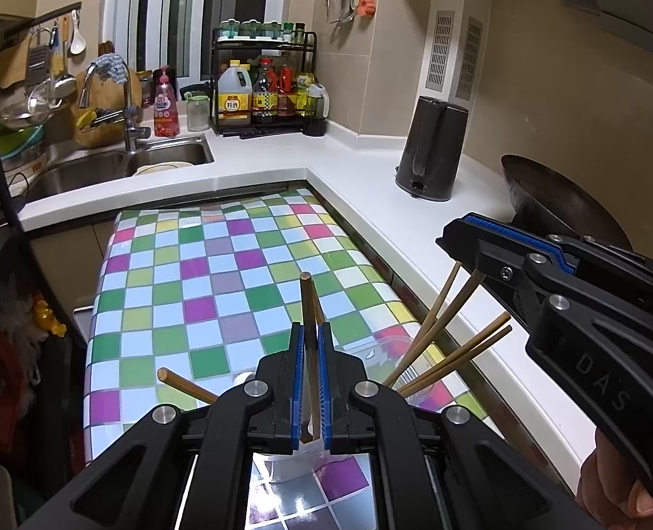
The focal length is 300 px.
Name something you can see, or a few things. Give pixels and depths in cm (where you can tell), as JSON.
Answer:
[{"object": "brown wooden chopstick", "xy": [306, 299]}, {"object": "dark kettle", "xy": [429, 150], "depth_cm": 60.8}, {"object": "wok", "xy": [557, 198], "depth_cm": 53.9}, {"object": "sink", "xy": [118, 165]}, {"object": "bottle rack", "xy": [263, 88], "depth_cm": 92.5}, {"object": "clear plastic cup", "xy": [297, 461]}]

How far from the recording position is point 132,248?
0.483m

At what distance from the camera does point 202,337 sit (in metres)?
0.373

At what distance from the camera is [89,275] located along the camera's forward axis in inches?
25.00

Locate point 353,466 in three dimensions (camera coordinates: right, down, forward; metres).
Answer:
(0.032, 0.221, 0.269)

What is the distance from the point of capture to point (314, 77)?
1.002 metres

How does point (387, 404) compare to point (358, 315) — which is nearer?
point (387, 404)

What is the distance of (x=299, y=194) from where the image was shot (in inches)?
28.66

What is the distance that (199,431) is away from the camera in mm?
66

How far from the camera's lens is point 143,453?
5.1 centimetres

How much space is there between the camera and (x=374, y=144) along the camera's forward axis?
0.930 meters

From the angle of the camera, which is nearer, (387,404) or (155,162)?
(387,404)

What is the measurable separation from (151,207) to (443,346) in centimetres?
69.0

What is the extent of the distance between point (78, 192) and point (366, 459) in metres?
0.852

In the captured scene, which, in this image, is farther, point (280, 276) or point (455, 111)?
point (455, 111)

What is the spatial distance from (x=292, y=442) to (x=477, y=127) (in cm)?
108.4

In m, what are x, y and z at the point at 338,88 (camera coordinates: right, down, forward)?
(0.049, -0.624, 0.911)

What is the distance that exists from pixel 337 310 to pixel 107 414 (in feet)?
1.170
